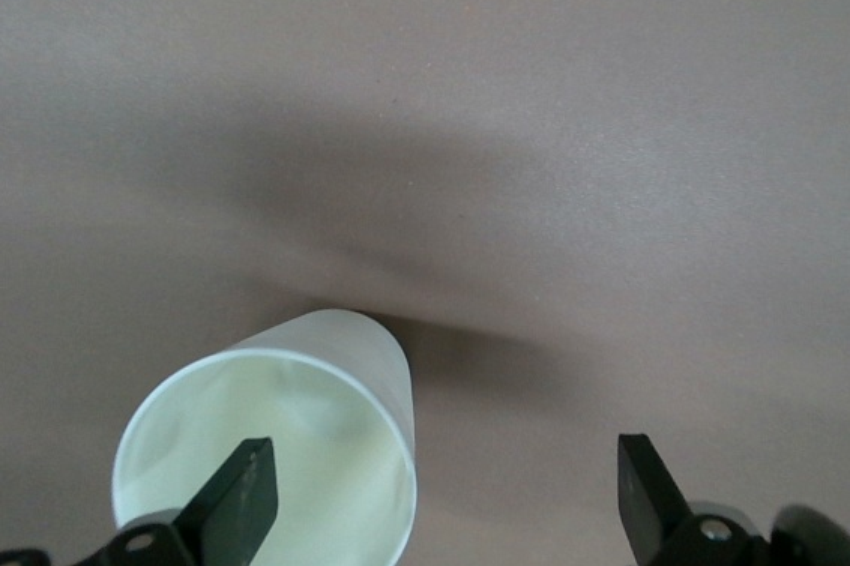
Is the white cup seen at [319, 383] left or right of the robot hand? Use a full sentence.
To center on the white cup seen at [319, 383], the arm must translate left.
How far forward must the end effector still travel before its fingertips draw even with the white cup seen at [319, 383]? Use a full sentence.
The approach depth from the fingertips to the white cup seen at [319, 383] is about 59 millimeters.
